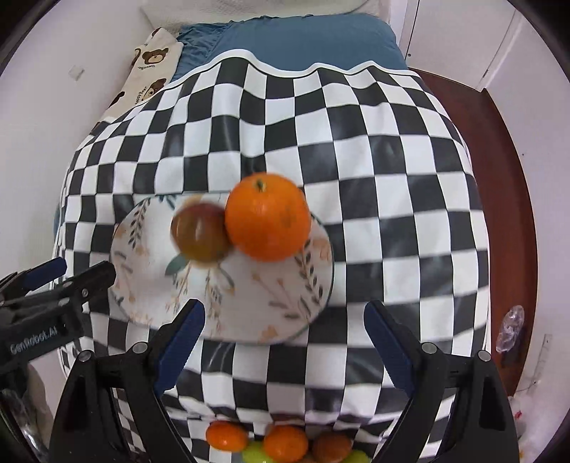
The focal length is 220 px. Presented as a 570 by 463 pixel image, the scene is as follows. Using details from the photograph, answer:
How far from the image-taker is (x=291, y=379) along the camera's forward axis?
176 millimetres

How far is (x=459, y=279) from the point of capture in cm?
16.3

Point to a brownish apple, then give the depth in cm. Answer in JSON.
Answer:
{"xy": [200, 232], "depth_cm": 18.5}

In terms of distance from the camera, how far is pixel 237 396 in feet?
0.59

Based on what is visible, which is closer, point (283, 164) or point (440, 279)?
point (440, 279)

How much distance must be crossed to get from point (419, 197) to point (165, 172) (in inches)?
11.12

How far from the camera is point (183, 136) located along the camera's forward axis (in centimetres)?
21.7

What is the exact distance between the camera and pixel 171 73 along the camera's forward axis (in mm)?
752

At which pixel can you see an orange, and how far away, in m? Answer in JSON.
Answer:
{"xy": [267, 216], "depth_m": 0.163}

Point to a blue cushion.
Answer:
(285, 39)

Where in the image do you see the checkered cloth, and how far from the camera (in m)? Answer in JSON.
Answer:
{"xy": [356, 160], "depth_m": 0.201}

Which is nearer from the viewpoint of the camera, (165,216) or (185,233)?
(185,233)

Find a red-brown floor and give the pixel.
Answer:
(509, 178)

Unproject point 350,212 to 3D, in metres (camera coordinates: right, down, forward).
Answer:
(0.067, -0.029, 0.212)

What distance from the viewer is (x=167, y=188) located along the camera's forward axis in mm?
230

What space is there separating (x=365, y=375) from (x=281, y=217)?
0.16 meters

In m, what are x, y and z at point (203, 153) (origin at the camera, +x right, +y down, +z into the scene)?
(-0.089, -0.097, 0.217)

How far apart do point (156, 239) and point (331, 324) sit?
21.9cm

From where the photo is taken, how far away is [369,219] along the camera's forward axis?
207mm

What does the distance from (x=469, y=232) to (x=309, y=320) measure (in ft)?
0.63

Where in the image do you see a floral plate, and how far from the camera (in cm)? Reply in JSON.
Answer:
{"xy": [249, 306], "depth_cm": 21.7}

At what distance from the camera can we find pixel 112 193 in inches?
8.83
